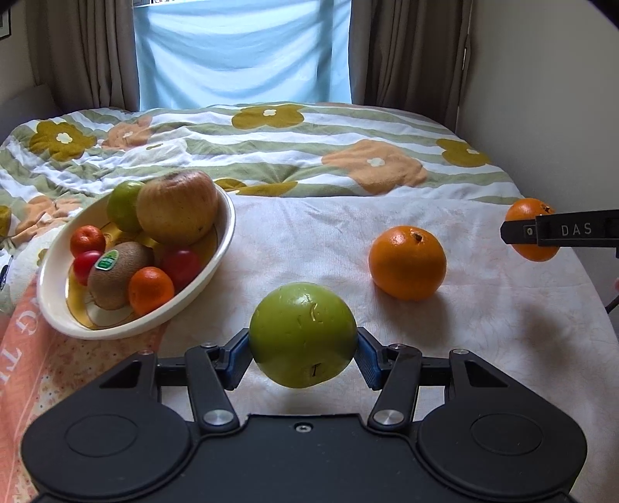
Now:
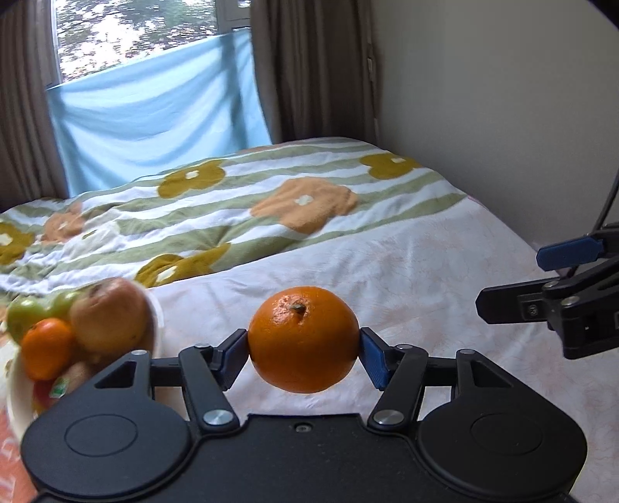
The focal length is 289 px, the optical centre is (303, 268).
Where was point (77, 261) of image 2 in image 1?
[136, 169]
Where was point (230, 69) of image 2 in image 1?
[326, 23]
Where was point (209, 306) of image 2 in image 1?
[280, 221]
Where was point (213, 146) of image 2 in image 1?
[294, 93]
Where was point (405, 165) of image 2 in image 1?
[478, 158]
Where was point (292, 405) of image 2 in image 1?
hidden
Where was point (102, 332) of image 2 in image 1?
[171, 216]
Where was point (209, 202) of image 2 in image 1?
[282, 141]
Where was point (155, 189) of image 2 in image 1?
[229, 117]
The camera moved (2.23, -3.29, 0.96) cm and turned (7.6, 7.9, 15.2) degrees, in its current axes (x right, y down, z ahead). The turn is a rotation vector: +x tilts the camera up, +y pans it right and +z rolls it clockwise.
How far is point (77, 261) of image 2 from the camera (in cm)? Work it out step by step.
In image 1: (136, 169)
Lens distortion: too large to triangulate
Depth by eye ≈ 66.9 cm
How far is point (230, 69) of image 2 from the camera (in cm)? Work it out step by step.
In image 1: (326, 23)
Lens distortion: too large to triangulate
Depth by eye ≈ 114.0 cm
